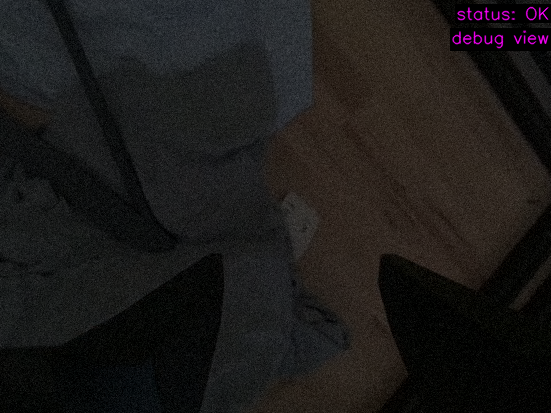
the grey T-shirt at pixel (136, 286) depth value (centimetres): 22.8
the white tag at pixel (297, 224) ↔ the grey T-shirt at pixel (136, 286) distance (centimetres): 13.1
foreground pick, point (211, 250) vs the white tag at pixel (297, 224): point (211, 250)
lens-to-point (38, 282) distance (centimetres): 21.6
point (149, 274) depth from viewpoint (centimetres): 23.2
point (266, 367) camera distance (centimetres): 24.6
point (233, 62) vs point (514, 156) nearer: point (233, 62)
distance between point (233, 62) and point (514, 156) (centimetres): 29.3
